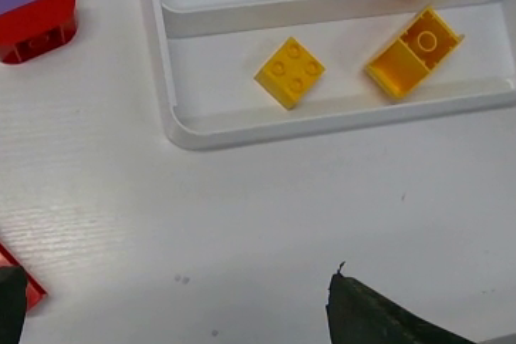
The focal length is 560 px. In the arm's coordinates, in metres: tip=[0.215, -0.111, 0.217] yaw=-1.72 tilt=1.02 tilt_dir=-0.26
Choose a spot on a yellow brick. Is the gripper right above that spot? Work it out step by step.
Yellow brick: at (292, 70)
Where the gripper would land: (129, 289)
Gap right in the picture ≈ 0.100 m
Gap up in the picture ≈ 0.141 m
Picture right, in the arm's axes = (cos(yaw), sin(yaw)) = (cos(-1.72), sin(-1.72)) = (-0.149, -0.989)
Picture up, in the arm's axes = (-sin(yaw), cos(yaw)) = (0.989, -0.149)
Move = gap right · picture right + gap up · picture up = 0.100 · (-0.149, -0.989) + 0.141 · (0.989, -0.149) = (0.125, -0.120) m
Goal = tip + move = (0.215, -0.111) + (0.125, -0.120) = (0.340, -0.231) m
Length of the move = √(0.125² + (-0.120)²) = 0.173 m
Lined up (within 0.02 m)? 0.173 ≥ 0.02, so no
